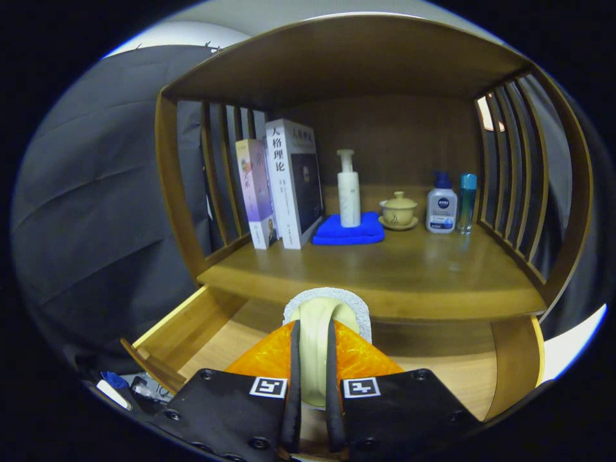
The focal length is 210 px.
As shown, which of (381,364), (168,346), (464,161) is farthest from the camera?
(464,161)

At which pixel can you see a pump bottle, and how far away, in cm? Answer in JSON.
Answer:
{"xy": [348, 189], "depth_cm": 40.9}

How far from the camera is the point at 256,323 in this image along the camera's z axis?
1.129 feet

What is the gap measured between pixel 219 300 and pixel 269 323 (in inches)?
4.03

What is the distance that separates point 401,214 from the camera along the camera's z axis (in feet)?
1.273

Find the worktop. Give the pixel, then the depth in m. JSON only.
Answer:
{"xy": [416, 275], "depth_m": 0.253}

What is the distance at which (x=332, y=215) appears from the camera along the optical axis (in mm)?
516

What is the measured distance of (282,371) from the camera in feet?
0.244

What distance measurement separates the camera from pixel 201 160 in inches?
31.68

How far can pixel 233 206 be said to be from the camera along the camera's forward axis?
0.415 metres

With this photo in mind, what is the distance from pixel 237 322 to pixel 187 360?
0.136 meters

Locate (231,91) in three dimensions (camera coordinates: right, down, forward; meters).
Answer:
(-0.153, -0.313, 0.300)

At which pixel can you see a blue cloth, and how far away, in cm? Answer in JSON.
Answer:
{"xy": [349, 231], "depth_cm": 38.2}

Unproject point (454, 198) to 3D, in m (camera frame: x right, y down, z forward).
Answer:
(0.283, -0.076, 0.333)

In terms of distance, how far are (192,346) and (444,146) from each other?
0.683m

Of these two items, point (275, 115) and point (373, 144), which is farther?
point (275, 115)

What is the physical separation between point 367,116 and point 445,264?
40.9 centimetres

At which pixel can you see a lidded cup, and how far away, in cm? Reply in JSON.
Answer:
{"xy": [398, 210], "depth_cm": 38.7}

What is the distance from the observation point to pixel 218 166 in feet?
1.251

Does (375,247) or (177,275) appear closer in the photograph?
(375,247)

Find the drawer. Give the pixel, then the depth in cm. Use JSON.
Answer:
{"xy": [185, 331], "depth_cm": 25.6}

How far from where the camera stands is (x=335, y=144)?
47.6 cm
